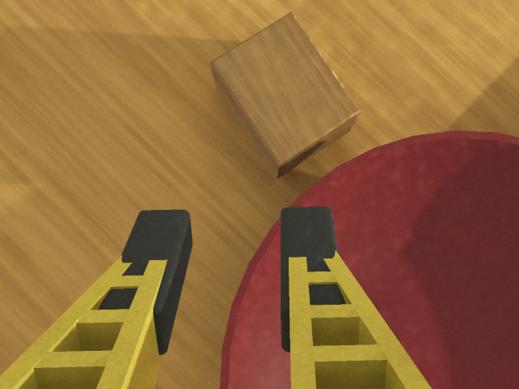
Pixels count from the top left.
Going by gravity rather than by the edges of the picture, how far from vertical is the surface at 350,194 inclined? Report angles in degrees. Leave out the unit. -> 42
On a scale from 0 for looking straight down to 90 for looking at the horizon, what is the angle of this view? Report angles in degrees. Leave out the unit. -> 8
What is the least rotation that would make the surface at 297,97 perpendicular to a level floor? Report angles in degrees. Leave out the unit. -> 90
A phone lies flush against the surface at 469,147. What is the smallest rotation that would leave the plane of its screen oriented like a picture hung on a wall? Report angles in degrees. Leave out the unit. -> 33
